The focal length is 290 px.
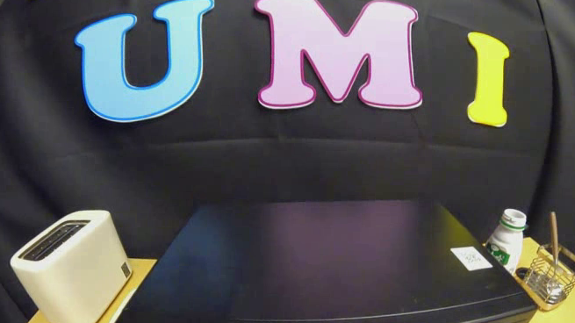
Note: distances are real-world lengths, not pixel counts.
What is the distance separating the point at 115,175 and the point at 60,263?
0.346 meters

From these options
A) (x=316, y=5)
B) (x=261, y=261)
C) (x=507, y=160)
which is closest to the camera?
(x=261, y=261)

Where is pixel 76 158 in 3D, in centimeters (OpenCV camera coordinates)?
(-51.1, -4.1, 56.8)

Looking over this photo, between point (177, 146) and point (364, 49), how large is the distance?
462 mm

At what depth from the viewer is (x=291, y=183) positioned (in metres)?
0.627

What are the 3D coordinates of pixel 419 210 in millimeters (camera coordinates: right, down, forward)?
(156, 61, 311)

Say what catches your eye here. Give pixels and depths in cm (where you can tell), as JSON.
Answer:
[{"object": "wire basket", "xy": [554, 276]}, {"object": "white slot toaster", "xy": [73, 268], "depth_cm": 30.1}, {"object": "small white bottle", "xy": [506, 239], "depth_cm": 29.3}, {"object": "black toaster oven", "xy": [327, 268], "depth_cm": 21.0}]

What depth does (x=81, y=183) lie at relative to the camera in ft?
1.911

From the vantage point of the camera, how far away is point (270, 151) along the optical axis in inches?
23.97

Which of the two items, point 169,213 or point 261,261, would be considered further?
point 169,213

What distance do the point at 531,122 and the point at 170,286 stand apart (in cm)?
96.9

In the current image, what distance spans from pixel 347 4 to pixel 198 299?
0.659 meters

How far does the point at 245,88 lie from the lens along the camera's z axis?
1.887 feet

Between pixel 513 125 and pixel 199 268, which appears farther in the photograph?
pixel 513 125

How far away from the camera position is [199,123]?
58.5cm

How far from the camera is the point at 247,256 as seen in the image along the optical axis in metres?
0.231

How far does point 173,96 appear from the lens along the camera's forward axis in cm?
56.7

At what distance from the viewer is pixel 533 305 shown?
0.128m
